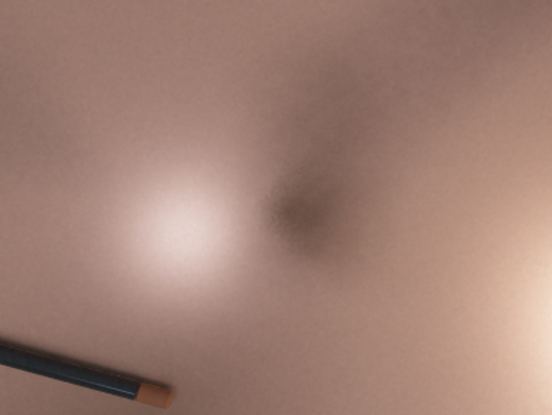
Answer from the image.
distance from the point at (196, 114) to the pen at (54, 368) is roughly 11.4 centimeters
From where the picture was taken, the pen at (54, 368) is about 23.4 centimeters away.
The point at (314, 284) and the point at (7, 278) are 12.1 centimeters apart.
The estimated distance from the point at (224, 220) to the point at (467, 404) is 12.3 centimeters.
